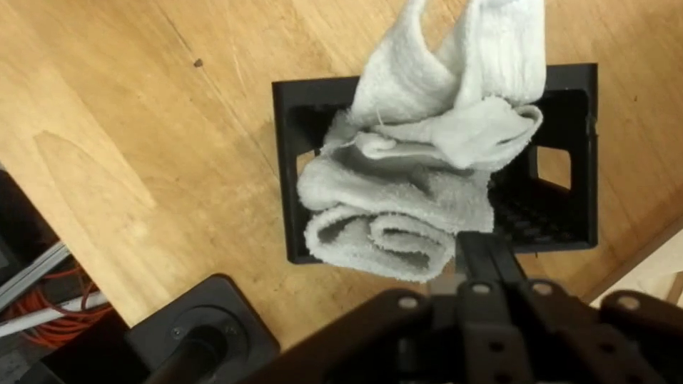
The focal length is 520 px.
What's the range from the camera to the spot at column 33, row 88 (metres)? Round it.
It's roughly 0.36 m from the lens.

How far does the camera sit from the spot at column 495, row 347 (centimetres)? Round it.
Approximately 10 cm.

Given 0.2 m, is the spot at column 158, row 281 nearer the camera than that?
nope

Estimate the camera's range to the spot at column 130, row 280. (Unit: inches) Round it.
The camera is 15 in from the spot at column 130, row 280.

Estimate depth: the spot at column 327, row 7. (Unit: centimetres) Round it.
About 34 cm from the camera.

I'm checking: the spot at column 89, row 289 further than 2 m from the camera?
nope

